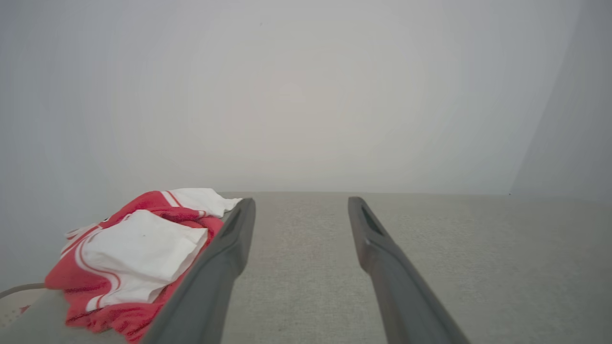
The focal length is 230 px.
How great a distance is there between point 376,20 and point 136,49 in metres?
0.559

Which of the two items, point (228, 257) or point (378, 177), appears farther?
point (378, 177)

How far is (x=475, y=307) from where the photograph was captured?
248 millimetres

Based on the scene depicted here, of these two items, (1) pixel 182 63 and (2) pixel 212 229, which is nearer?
(2) pixel 212 229

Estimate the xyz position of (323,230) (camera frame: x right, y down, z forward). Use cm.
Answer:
(2.7, 7.4, 36.3)

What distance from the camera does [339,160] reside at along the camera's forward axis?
0.657 metres

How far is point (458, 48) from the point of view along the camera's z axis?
0.553m

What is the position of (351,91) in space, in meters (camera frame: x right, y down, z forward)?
(0.111, -0.228, 0.585)

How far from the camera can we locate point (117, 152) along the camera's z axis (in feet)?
2.064

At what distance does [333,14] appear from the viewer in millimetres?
516

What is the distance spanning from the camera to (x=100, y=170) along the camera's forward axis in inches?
25.51

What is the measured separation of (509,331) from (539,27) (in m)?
0.716

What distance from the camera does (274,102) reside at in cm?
58.8

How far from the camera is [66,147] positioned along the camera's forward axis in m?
0.617

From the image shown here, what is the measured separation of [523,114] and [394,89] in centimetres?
38.3

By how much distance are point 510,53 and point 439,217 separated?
1.640 ft

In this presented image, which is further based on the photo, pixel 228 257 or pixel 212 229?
pixel 212 229
